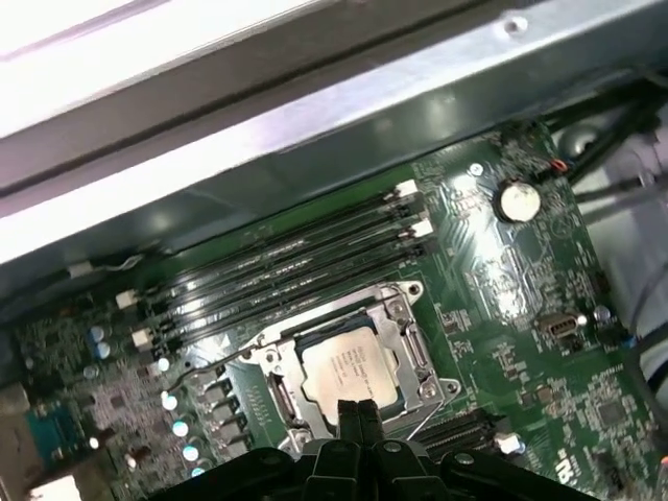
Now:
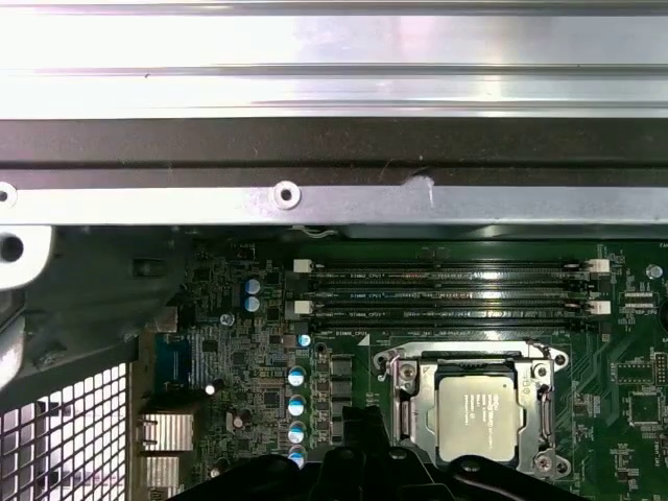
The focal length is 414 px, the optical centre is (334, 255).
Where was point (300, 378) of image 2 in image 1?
[173, 400]
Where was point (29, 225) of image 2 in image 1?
out of view
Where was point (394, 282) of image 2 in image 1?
[229, 277]
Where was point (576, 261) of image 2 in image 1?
[392, 190]
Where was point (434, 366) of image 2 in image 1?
[292, 342]
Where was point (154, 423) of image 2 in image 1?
[40, 496]
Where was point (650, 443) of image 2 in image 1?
[527, 333]
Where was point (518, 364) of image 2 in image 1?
[371, 310]
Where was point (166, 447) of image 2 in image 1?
out of view
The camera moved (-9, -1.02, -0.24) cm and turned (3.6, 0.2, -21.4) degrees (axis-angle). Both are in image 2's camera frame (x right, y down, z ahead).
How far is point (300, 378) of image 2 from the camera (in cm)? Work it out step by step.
Match in image 1: (173, 400)
Lens distortion: small
Without the rotation = (173, 400) rotated by (-3.6, -0.2, 21.4) degrees = (121, 358)
Shift in x = 121 - 300 = -179 px
Pixels from centre = 121 - 334 = -213 px
Depth = (focal length × move right - pixels from centre × move ahead) / shift = (414 × (-9) - (-213) × (-0.24)) / (-179) = (-3726 - 51.12) / (-179) = -3777.12 / (-179) = 21.1 cm
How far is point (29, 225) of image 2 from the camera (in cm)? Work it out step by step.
Match in image 1: out of view, so can't triangulate
Depth by eye ≈ 7.3 cm
